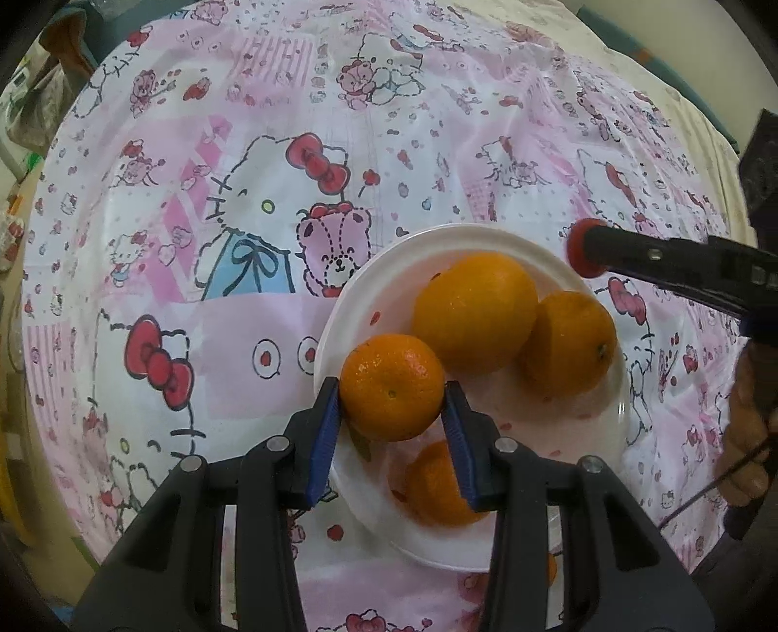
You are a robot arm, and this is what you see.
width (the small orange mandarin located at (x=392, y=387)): 4 cm
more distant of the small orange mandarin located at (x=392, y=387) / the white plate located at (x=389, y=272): the white plate
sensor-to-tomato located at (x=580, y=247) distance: 13 cm
